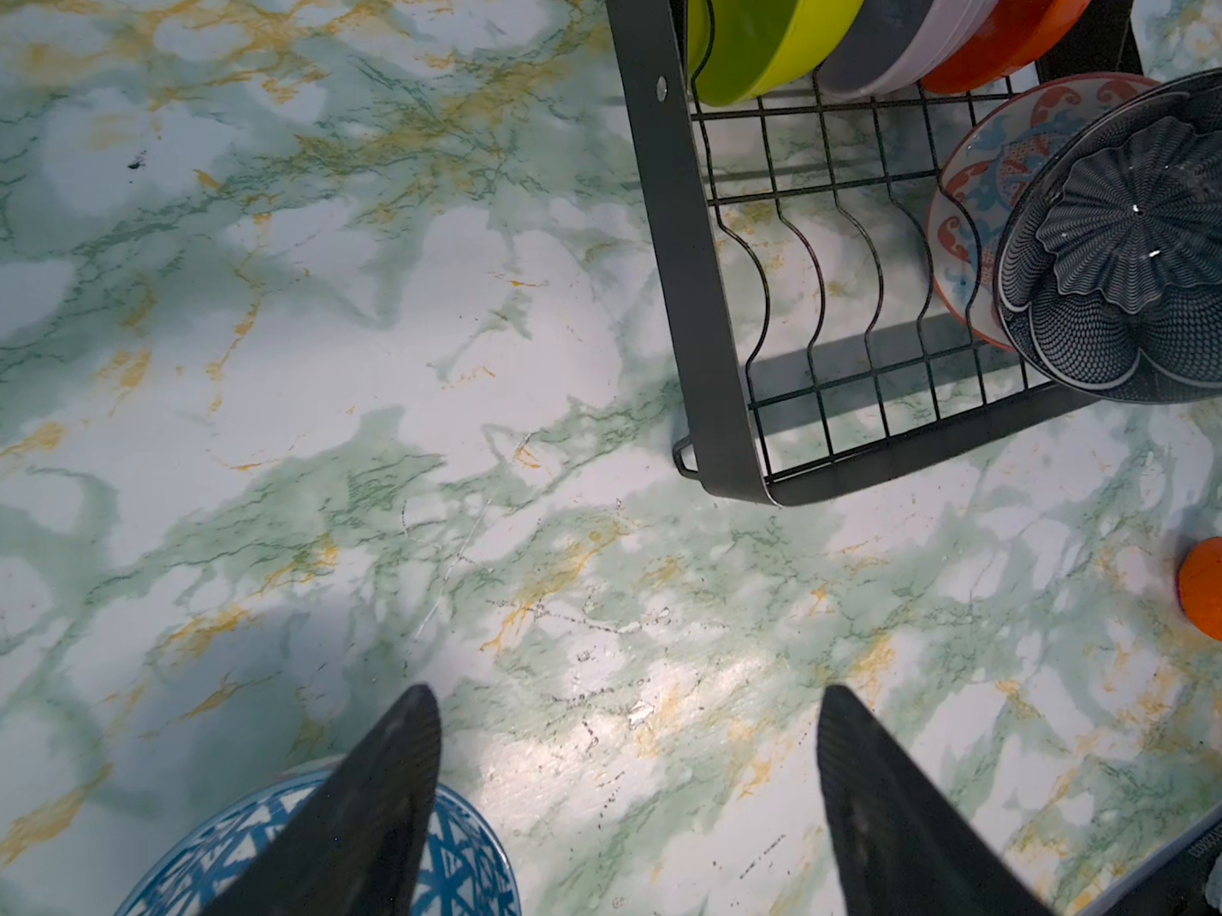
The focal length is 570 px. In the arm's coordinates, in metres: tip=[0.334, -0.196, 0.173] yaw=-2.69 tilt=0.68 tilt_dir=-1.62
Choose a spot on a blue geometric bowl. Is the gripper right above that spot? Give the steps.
Blue geometric bowl: pixel (467, 901)
Where the gripper would land: (481, 563)
Gap right in the image ~ -0.009 m
Gap up in the image ~ -0.092 m
Image right, in the arm's axes = (cos(yaw), sin(yaw)) = (cos(-2.69), sin(-2.69)) = (-0.900, -0.436)
Image up, in the arm's axes = (-sin(yaw), cos(yaw)) = (0.436, -0.900)
Move = gap right * image right + gap up * image up = -0.009 * (-0.900, -0.436) + (-0.092) * (0.436, -0.900) = (-0.032, 0.087) m
New position = tip + move = (0.334, -0.196) + (-0.032, 0.087) = (0.302, -0.109) m
Distance to move = sqrt((-0.032)**2 + 0.087**2) = 0.093 m
Lined up (within 0.02 m)? 0.093 >= 0.02, so no
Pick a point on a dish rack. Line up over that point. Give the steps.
Dish rack: pixel (844, 384)
Where the gripper would land: (481, 563)
Gap right in the image ~ 0.191 m
Gap up in the image ~ 0.078 m
Image right, in the arm's axes = (cos(yaw), sin(yaw)) = (cos(-2.69), sin(-2.69)) = (-0.900, -0.436)
Image up, in the arm's axes = (-sin(yaw), cos(yaw)) = (0.436, -0.900)
Move = gap right * image right + gap up * image up = 0.191 * (-0.900, -0.436) + 0.078 * (0.436, -0.900) = (-0.138, -0.153) m
New position = tip + move = (0.334, -0.196) + (-0.138, -0.153) = (0.196, -0.349) m
Distance to move = sqrt((-0.138)**2 + (-0.153)**2) = 0.206 m
Lined up before moving (within 0.02 m)? 0.206 >= 0.02, so no
